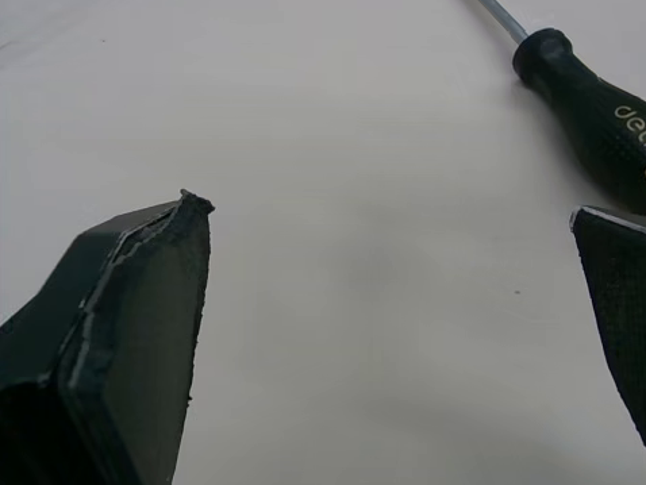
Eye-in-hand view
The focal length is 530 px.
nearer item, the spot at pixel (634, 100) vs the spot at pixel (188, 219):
the spot at pixel (188, 219)
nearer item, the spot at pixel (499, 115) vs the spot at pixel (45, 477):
the spot at pixel (45, 477)
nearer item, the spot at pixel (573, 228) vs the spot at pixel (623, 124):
the spot at pixel (573, 228)
